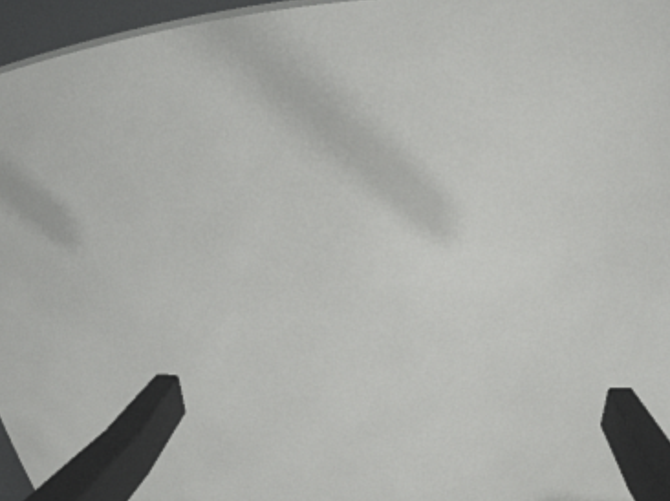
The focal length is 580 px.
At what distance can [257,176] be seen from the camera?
0.409 ft

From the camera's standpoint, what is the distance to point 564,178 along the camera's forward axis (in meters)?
0.12

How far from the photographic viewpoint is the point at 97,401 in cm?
15.1

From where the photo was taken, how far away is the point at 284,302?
134 millimetres

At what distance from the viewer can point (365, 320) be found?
133mm

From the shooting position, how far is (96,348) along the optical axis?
145 millimetres

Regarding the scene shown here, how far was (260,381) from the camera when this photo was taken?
14.2 centimetres

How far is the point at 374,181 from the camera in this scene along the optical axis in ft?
0.40

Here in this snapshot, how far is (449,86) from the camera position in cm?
11.3
